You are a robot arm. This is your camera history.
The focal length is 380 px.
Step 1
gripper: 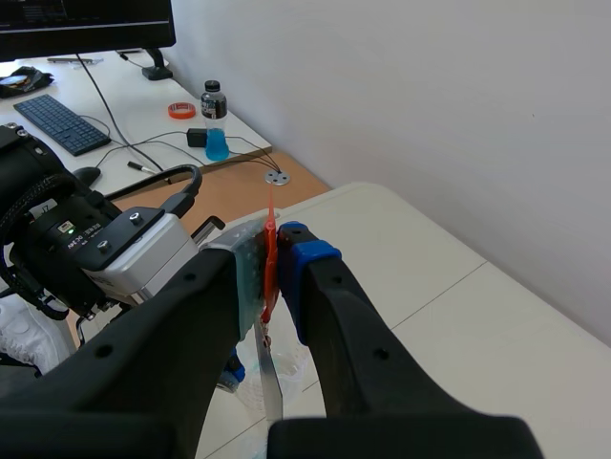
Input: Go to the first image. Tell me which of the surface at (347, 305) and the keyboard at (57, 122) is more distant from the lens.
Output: The keyboard at (57, 122) is deeper.
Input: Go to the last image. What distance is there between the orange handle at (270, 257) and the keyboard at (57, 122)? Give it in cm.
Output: It's about 134.7cm.
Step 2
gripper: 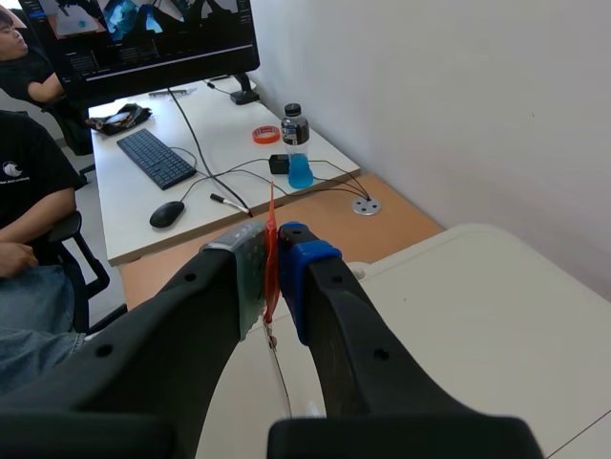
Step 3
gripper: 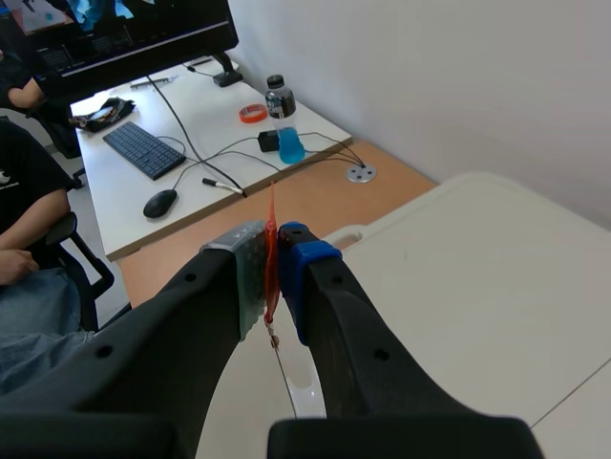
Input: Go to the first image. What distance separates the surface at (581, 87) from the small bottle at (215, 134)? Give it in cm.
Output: Around 86.5cm.
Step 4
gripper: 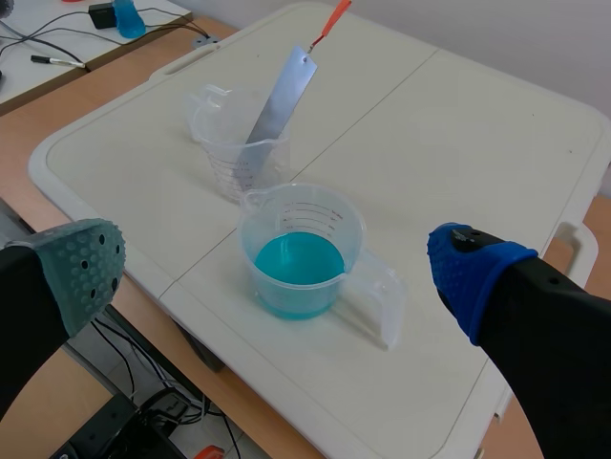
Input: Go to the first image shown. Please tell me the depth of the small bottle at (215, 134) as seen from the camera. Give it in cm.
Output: I'd estimate 107.7cm.
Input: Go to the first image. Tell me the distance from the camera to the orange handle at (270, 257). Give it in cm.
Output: 12.2cm or so.
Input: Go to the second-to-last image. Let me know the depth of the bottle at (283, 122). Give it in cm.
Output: The depth is 94.4cm.
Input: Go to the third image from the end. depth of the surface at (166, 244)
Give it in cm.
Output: Roughly 91.3cm from the viewpoint.
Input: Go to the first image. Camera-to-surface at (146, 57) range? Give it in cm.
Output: 166.9cm or so.
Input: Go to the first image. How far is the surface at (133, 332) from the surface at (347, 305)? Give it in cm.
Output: Straight line: 4.2cm.
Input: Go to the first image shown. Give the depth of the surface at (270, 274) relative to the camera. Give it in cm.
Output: Roughly 12.3cm from the viewpoint.
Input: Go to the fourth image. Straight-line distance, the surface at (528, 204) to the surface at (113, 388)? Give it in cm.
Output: About 56.3cm, straight-line.
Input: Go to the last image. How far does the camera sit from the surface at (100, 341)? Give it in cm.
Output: 123.6cm from the camera.
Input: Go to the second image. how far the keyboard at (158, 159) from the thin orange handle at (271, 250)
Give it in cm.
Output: ~118.3cm
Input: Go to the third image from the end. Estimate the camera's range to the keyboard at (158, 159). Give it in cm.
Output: Close to 118.5cm.
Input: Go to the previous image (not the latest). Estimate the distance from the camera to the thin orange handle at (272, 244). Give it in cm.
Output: The thin orange handle at (272, 244) sits about 12.3cm away.
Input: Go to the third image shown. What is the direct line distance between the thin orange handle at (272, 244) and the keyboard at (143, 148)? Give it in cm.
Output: Looks like 119.7cm.
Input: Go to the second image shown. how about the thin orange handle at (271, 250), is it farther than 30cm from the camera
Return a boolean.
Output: false
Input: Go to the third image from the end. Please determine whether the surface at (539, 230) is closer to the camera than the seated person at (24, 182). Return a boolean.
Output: true
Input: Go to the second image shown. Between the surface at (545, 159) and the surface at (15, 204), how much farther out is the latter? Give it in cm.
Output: Estimated 50.2cm.
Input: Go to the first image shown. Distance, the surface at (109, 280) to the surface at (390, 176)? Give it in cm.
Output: Around 78.2cm.
